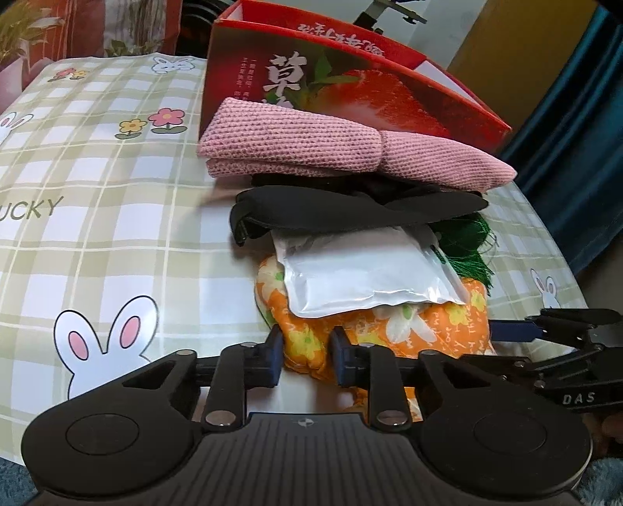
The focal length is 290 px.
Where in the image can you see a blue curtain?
(576, 156)

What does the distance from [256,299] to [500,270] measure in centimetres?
28.1

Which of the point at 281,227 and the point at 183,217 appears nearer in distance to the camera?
the point at 281,227

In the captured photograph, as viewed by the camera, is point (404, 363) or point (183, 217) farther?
point (183, 217)

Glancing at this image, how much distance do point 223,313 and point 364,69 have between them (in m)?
0.21

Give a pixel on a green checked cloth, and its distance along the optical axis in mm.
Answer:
[97,195], 186 mm

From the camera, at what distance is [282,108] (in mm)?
189

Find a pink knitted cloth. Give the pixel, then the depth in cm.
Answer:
[331, 148], 20.4 cm

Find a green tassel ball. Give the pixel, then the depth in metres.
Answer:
(471, 249), 0.239 metres

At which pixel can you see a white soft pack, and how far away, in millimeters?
(362, 273), 179 millimeters

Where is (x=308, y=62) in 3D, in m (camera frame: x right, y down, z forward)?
(0.001, -0.151, 0.181)

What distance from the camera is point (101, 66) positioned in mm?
308

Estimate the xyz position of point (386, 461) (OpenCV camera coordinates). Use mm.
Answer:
(15, 39, 46)

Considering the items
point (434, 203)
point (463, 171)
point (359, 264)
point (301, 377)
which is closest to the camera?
point (301, 377)

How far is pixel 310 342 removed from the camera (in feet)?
0.48

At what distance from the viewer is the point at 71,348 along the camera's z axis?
12.4cm

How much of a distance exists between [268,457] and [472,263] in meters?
0.26

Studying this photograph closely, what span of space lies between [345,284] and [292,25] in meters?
0.38

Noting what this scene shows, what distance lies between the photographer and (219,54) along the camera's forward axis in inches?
6.52

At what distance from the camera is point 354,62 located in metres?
0.18

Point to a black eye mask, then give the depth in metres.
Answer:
[351,214], 0.188 metres

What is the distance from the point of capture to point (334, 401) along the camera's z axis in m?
0.16

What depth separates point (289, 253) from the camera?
175 mm
